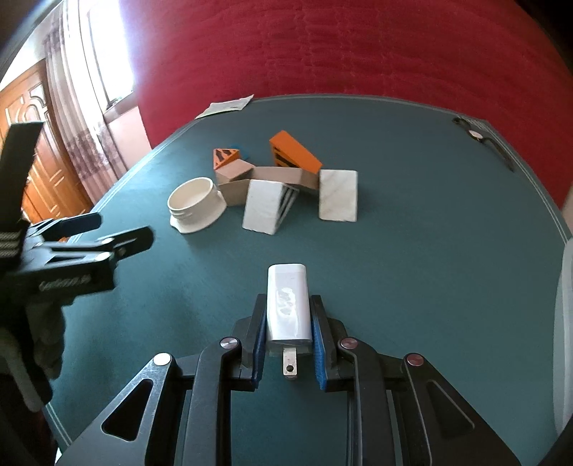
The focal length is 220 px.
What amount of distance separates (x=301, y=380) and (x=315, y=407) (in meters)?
0.02

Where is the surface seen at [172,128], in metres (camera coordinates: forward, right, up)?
(0.687, -0.443, 0.446)

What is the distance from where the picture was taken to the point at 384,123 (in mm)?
299

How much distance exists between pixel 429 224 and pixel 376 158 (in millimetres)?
110

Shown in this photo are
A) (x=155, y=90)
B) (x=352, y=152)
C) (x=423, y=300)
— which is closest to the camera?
(x=423, y=300)

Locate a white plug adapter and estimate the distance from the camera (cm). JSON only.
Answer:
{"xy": [288, 303], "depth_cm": 9.7}

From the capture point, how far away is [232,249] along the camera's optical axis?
6.67 inches

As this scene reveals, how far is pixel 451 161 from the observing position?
0.21m

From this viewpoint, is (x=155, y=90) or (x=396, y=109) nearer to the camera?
(x=396, y=109)

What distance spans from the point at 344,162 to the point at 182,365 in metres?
0.23

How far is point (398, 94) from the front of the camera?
399 millimetres

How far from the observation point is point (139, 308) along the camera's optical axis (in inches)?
5.65

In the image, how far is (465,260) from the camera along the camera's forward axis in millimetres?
127

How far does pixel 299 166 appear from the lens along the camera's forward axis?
0.21 meters

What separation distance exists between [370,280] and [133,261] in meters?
0.21

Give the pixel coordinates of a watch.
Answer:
[484, 138]

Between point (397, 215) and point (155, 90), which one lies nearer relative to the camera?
point (397, 215)

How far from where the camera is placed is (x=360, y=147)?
0.815 ft

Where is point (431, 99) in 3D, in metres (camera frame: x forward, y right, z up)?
(0.370, 0.354, 0.353)
